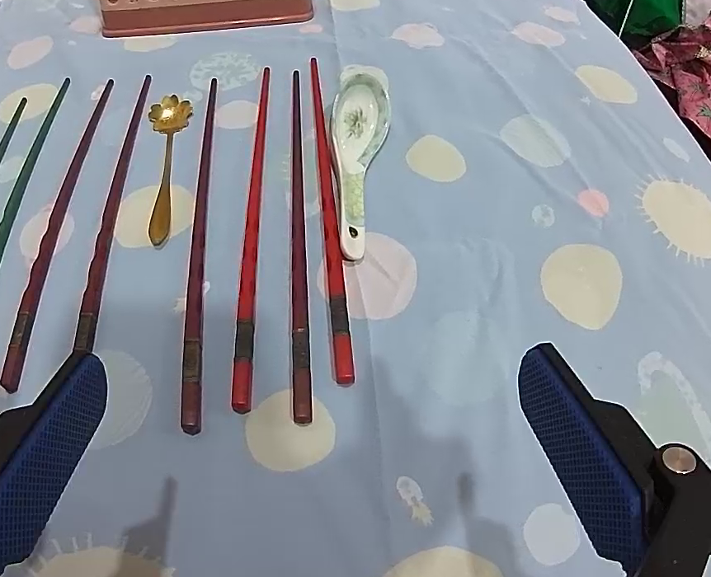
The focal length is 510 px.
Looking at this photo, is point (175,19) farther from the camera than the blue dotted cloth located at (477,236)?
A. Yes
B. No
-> A. Yes
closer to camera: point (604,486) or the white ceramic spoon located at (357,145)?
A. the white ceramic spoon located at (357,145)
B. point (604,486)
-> B. point (604,486)
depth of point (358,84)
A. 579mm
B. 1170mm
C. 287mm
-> C. 287mm
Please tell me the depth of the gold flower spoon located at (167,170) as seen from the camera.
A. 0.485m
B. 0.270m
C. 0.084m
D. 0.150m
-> B. 0.270m
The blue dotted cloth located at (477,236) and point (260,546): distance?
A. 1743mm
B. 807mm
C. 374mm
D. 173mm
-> D. 173mm
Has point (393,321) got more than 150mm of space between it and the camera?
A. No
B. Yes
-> B. Yes
